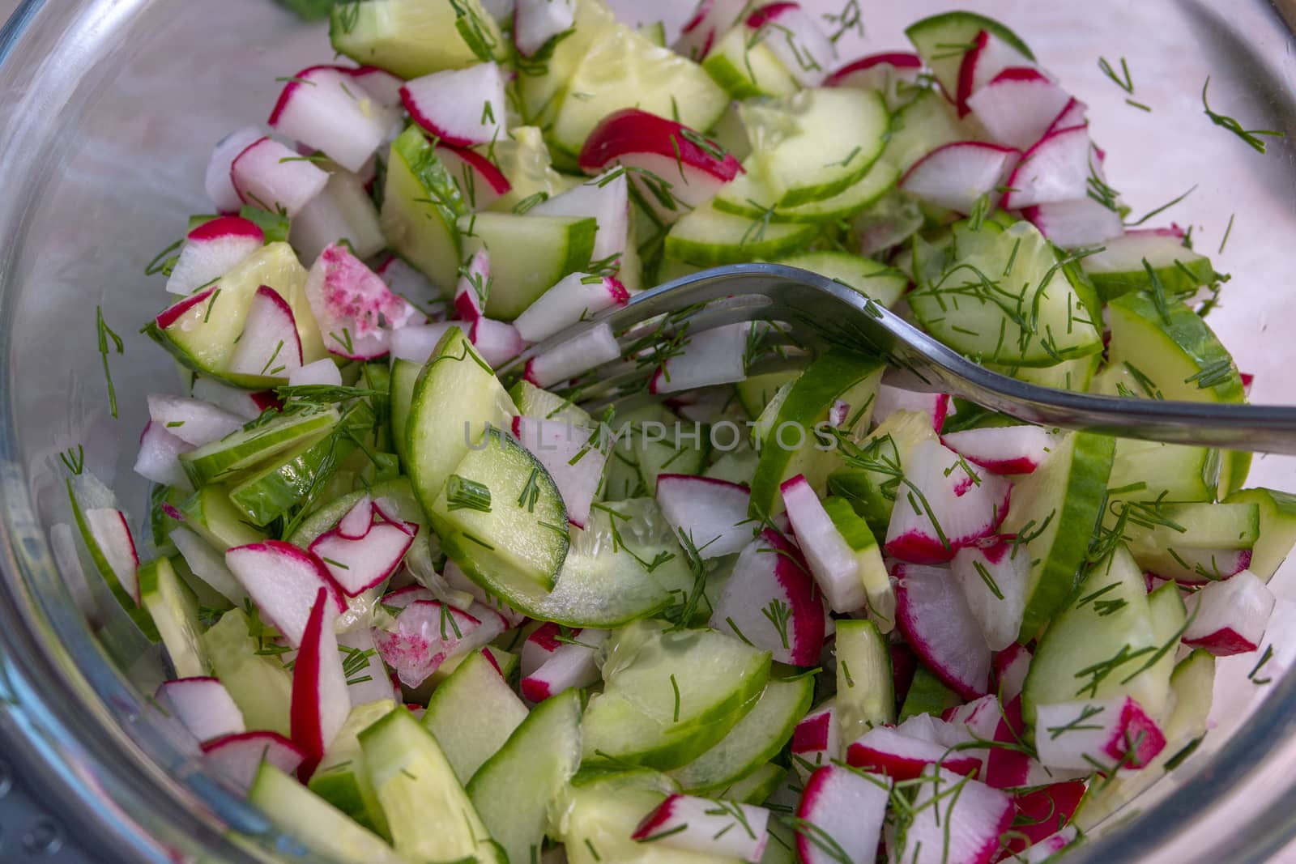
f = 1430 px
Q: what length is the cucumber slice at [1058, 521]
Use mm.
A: About 37 millimetres, I think.
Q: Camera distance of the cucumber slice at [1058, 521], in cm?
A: Its depth is about 24.5 centimetres.
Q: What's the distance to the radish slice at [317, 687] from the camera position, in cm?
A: The camera is 22.9 centimetres from the radish slice at [317, 687].
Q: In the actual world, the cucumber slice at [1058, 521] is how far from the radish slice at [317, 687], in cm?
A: 12.7 centimetres or so.
